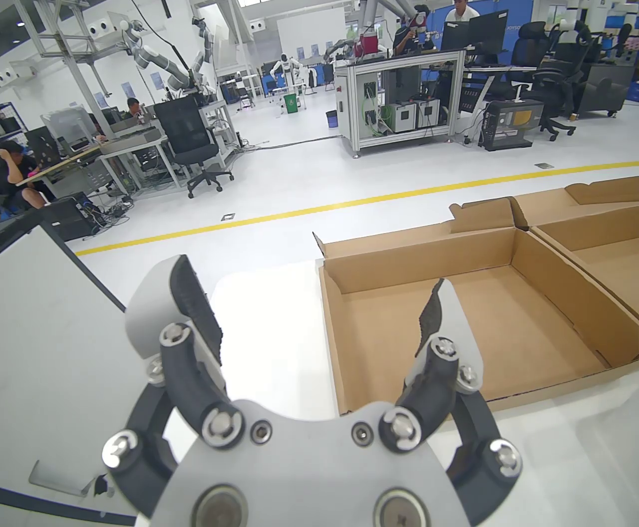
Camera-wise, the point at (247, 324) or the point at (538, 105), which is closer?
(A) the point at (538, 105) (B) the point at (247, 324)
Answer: (B) the point at (247, 324)
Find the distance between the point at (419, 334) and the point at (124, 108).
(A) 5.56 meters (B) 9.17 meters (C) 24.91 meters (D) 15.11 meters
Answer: (A) 5.56 meters
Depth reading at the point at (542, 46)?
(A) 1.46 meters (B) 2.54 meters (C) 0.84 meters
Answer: (B) 2.54 meters
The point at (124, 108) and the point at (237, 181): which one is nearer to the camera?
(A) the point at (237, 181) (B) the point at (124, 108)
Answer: (A) the point at (237, 181)
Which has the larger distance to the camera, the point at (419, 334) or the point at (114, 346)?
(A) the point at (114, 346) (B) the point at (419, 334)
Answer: (A) the point at (114, 346)
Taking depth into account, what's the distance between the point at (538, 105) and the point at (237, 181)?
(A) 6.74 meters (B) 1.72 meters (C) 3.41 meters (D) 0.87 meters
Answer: (C) 3.41 meters
